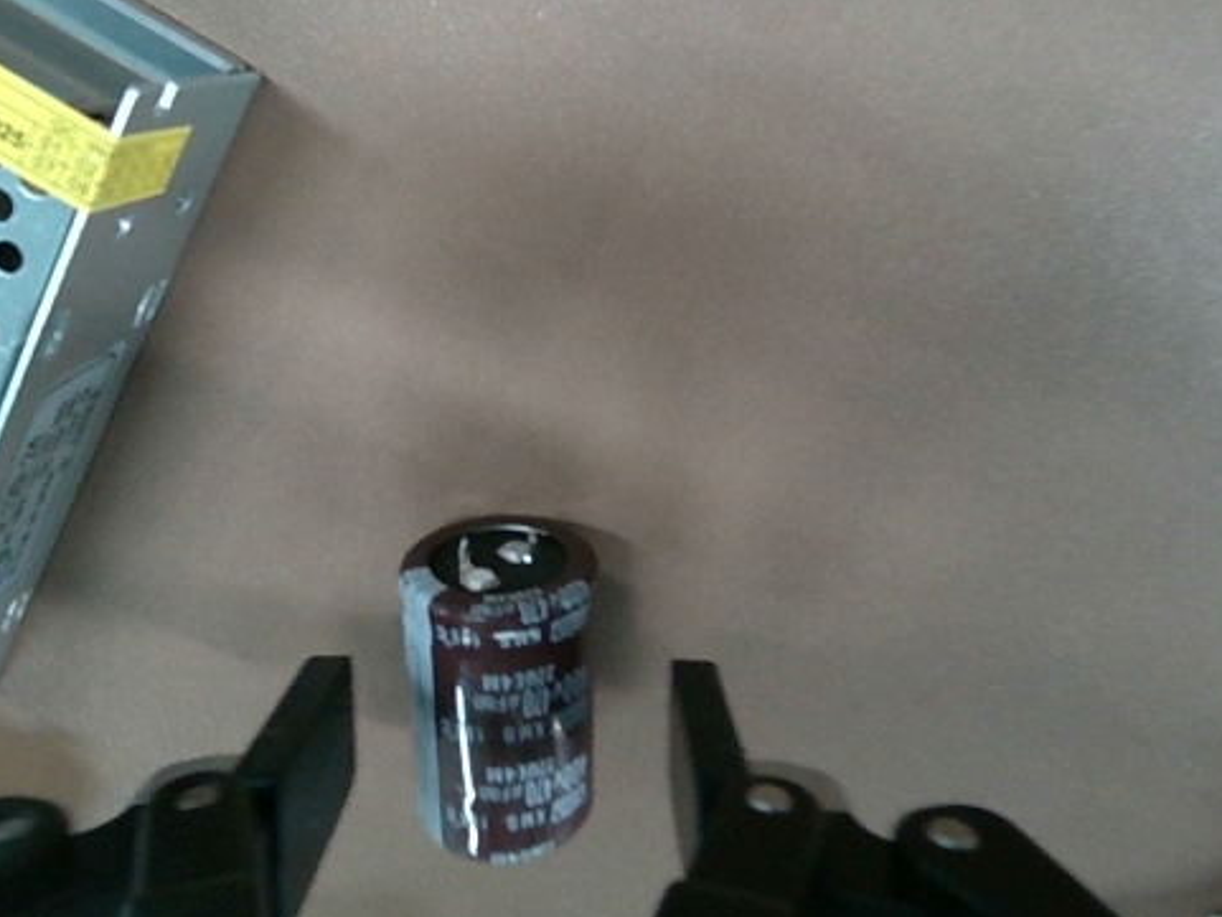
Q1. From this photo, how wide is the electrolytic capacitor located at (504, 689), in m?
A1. 0.027 m.

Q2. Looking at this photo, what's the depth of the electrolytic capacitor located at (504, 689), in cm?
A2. 14.2 cm.

